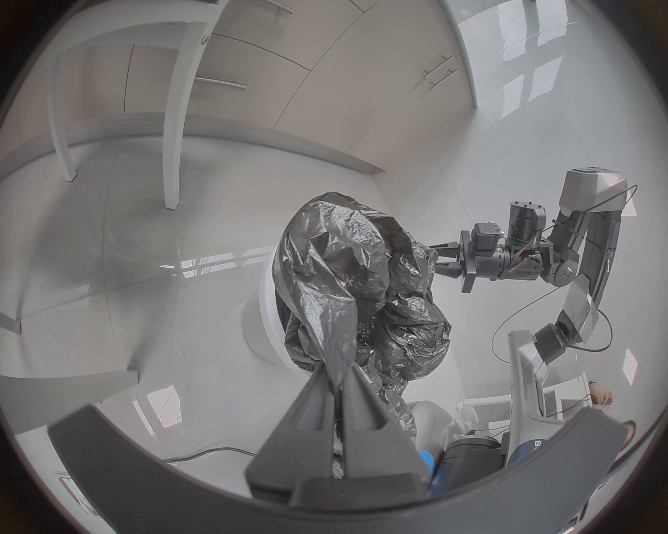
Please determine how far apart pixel column 488, row 336 and pixel column 222, row 330 are. (in mm)
1257 mm
please estimate depth for pixel column 488, row 336
(in mm)
815 mm
Given pixel column 188, row 264 and pixel column 400, row 194, return the one farther from the camera.
Pixel column 400, row 194
How far does pixel column 210, row 249 lie from the point of view of this shot? (in mm)
363 mm
